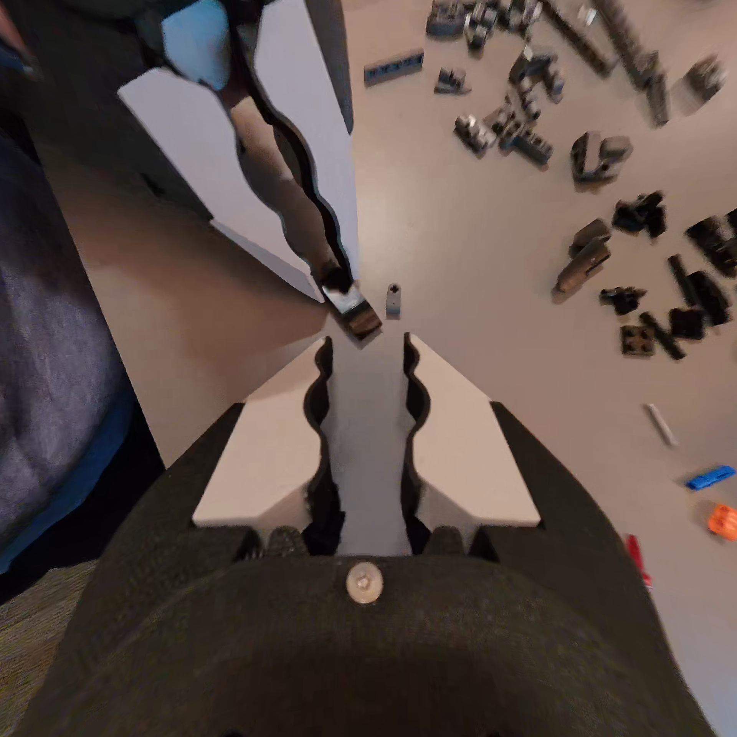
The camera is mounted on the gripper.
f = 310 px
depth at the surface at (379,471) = 16.1 centimetres
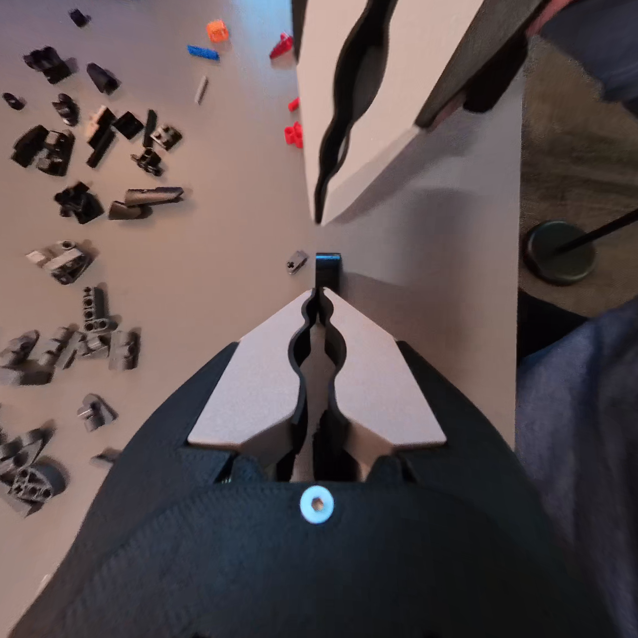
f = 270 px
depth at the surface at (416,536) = 4.5 centimetres
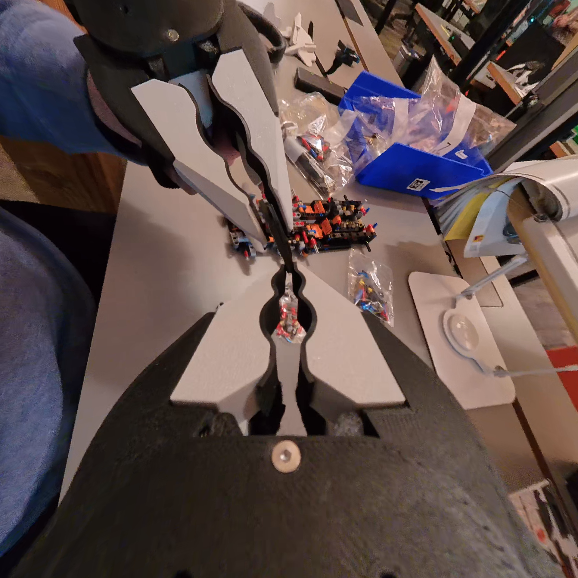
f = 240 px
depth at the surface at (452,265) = 50.3 centimetres
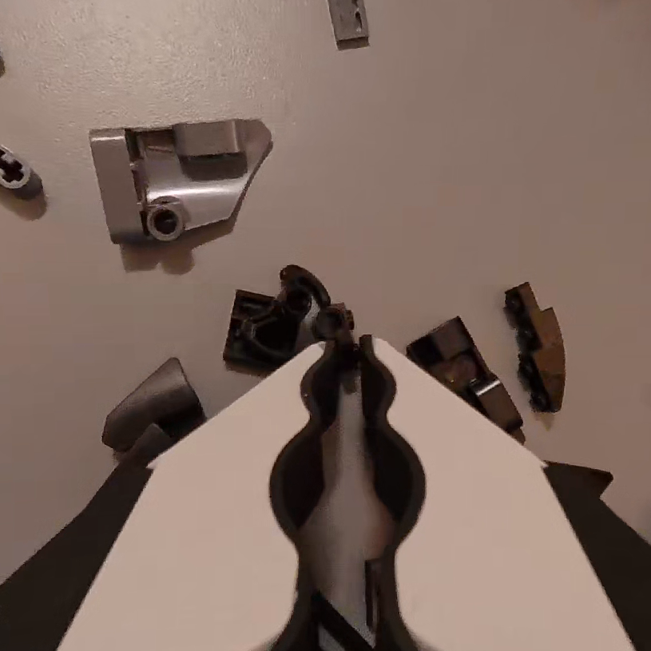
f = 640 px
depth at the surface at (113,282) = 15.3 centimetres
